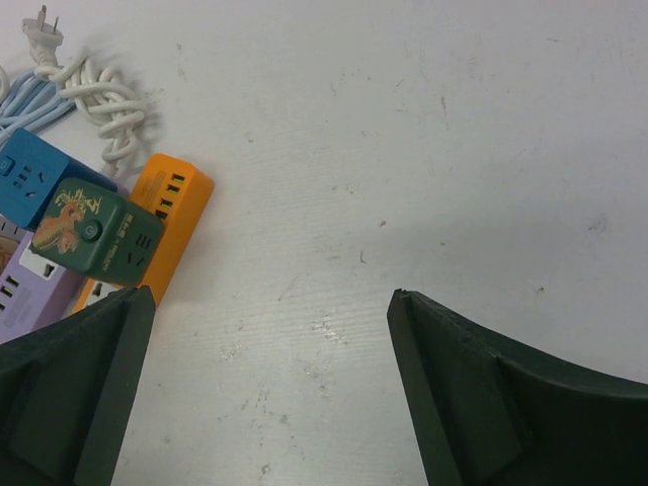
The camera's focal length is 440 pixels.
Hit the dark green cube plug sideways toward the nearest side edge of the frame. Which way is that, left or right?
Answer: left
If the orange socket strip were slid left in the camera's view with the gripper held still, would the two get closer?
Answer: no
